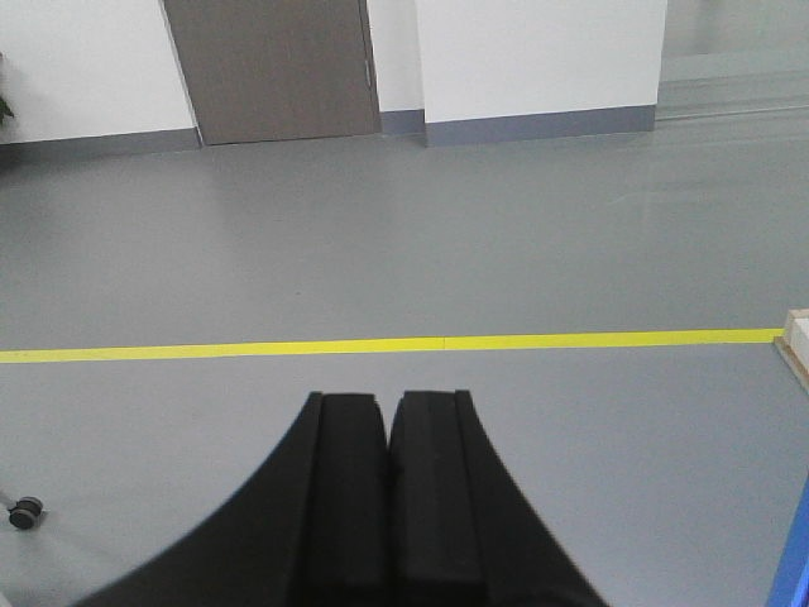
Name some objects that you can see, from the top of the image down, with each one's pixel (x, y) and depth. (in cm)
brown door: [254, 70]; 294.6 cm
black caster wheel: [27, 512]; 121.7 cm

